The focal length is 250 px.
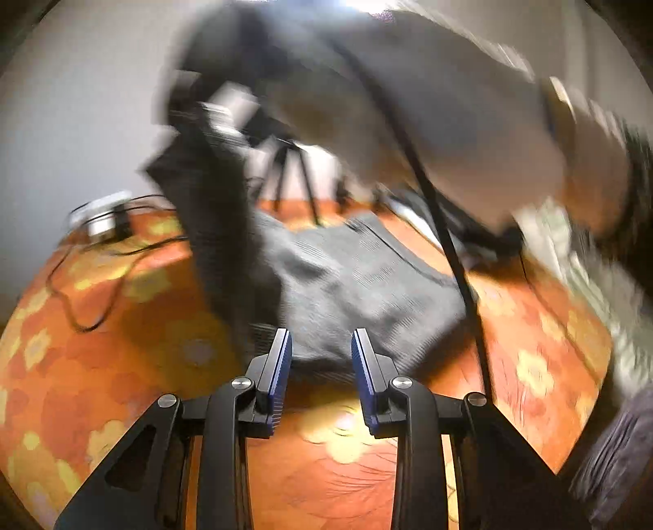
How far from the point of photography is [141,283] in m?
0.261

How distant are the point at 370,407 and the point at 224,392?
0.048m

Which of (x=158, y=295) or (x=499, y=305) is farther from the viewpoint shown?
(x=499, y=305)

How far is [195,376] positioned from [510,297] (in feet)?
1.482

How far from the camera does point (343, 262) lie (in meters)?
0.307

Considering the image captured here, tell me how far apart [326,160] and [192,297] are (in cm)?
39.9

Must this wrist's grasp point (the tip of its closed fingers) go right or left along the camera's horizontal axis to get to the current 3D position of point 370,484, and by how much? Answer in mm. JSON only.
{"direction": "right", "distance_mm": 34}

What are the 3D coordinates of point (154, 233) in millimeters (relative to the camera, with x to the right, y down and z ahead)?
(-287, -63, 354)

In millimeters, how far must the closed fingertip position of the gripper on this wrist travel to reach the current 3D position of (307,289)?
131

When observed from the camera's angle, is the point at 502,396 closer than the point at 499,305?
Yes

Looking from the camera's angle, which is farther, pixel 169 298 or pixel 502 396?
pixel 169 298

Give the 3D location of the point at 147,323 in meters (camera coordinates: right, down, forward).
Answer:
(-0.189, 0.056, 0.217)

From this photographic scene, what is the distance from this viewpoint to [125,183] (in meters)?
0.395

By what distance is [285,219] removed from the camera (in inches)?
17.28

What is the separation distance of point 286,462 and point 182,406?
12.2 centimetres

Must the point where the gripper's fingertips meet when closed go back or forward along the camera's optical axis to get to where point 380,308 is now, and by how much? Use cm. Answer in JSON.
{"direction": "forward", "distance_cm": 11.1}

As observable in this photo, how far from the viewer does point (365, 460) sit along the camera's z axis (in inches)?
5.82

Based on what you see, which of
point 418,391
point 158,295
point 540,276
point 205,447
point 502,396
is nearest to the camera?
point 205,447

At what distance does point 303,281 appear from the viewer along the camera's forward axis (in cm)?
26.9

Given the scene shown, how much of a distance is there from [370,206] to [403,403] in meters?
0.528

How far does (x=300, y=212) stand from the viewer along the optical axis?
1.548 ft

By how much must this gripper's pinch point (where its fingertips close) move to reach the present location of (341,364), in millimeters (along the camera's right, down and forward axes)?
(15, 41, 64)

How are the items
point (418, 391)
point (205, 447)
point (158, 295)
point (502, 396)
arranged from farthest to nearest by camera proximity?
point (158, 295)
point (502, 396)
point (418, 391)
point (205, 447)

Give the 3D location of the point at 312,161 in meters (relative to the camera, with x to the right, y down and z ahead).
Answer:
(-0.025, -0.240, 0.512)

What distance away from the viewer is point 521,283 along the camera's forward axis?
0.376 m

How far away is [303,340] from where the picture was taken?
205 mm

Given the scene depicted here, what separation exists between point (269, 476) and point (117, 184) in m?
0.588
